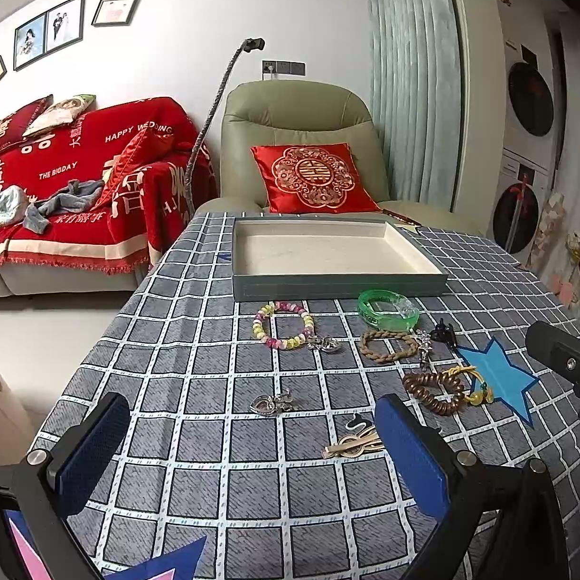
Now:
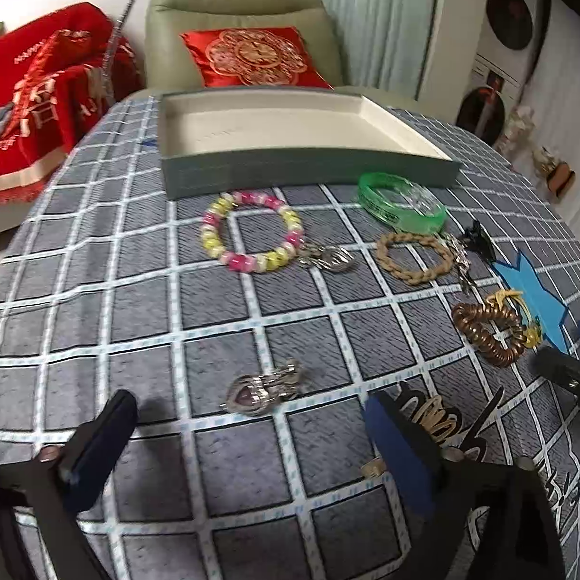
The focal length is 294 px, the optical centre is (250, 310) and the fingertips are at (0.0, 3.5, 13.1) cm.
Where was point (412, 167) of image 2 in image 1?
[404, 284]
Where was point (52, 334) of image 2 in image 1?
[155, 364]
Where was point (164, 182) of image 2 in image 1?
[233, 289]
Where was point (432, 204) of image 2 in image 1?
[411, 310]
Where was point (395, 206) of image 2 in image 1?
[382, 314]
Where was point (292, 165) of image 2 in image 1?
[319, 285]
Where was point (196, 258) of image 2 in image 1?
[248, 338]
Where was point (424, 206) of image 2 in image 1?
[406, 312]
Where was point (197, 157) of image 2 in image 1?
[257, 277]
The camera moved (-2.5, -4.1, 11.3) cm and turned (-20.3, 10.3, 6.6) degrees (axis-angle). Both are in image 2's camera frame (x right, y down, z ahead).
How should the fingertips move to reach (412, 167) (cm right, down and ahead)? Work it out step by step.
Same point in image 1: (404, 284)
Lens distortion: too large to triangulate
Depth ~ 21.4 cm
Right of the camera ~ 14.7 cm
Down from the camera ~ -13.0 cm
From the fingertips = (right, down, depth) - fingertips = (14.7, -13.0, 21.4) - (0.0, 3.5, 13.1) = (14.7, -16.5, 8.3) cm
Between the fingers? no
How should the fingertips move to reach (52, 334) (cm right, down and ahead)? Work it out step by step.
Same point in image 1: (155, 364)
Lens distortion: large, but it mostly cancels out here
With the camera's turn undone = (155, 364) rotated by (20.3, -10.3, -6.6) degrees = (94, 273)
Parallax in y = 273 - 334 = -61 px
Pixels from centre = 273 - 310 = -37 px
Depth = (focal length * move down - pixels from centre * move ahead) / parallax = (294 * (-4.1) - (-37) * 11.3) / (-61) = (-1205.4 - (-418.1)) / (-61) = -787.3 / (-61) = 12.9 cm
Right of the camera ~ -10.4 cm
Down from the camera ~ 1.3 cm
From the fingertips = (right, down, depth) - fingertips = (-10.4, 1.3, 12.9) - (0.0, 3.5, 13.1) = (-10.4, -2.2, -0.2) cm
Between the fingers? no
